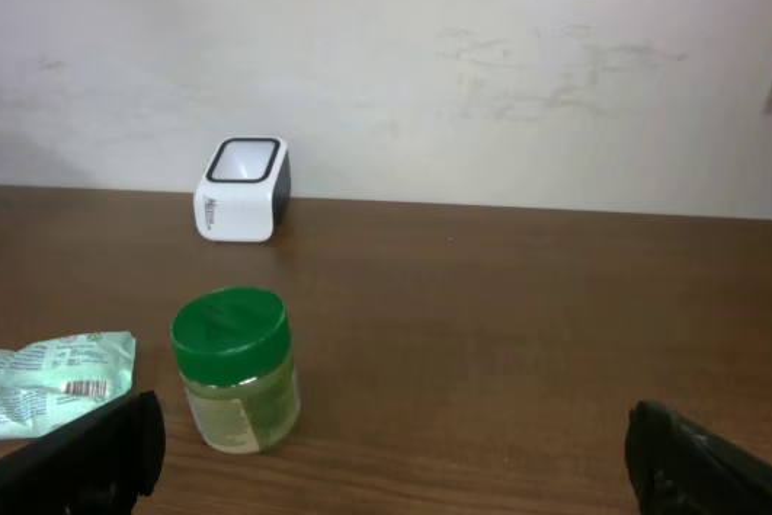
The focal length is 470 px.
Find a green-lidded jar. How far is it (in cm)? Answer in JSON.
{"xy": [230, 330], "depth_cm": 26.2}
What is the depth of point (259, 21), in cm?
56.0
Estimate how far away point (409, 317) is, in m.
0.413
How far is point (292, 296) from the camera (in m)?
0.446
